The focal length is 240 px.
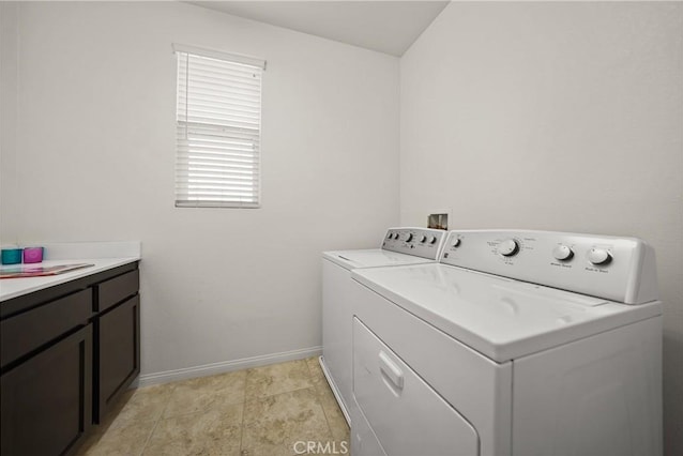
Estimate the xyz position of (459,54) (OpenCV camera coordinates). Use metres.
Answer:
(0.74, -1.09, 1.51)

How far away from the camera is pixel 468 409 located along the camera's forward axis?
47 cm

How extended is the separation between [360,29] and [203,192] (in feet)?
5.45

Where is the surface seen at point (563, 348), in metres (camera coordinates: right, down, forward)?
(0.42, 0.23, 0.46)

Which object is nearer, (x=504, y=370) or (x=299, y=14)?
(x=504, y=370)

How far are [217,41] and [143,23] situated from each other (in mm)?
420

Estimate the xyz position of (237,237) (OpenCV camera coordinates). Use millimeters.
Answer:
(-745, 65, 1732)

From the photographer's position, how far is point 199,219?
1.65 metres

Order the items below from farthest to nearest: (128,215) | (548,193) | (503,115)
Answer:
(128,215) > (503,115) > (548,193)

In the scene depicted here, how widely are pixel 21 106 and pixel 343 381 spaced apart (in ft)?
7.67

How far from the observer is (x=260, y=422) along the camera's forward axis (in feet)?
4.19

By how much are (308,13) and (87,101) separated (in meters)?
1.50

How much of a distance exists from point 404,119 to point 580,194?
4.75 ft

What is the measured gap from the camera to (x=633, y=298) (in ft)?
1.92

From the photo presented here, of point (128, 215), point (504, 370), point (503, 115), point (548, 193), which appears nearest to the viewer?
point (504, 370)

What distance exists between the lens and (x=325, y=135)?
6.33 feet

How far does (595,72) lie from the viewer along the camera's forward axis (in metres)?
0.89

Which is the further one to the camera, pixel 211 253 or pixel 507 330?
pixel 211 253

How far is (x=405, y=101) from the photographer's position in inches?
81.3

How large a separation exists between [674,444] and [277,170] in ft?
6.98

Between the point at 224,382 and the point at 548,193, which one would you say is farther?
the point at 224,382

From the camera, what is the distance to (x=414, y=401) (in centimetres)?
61

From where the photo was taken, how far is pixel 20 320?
0.76 metres
